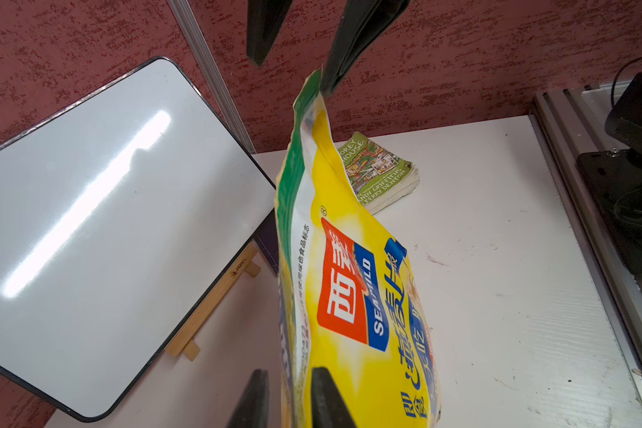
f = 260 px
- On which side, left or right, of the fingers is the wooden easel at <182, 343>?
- left
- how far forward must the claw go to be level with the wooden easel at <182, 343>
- approximately 0.202 m
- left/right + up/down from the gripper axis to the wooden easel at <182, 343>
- 0.153 m to the left / 0.212 m down
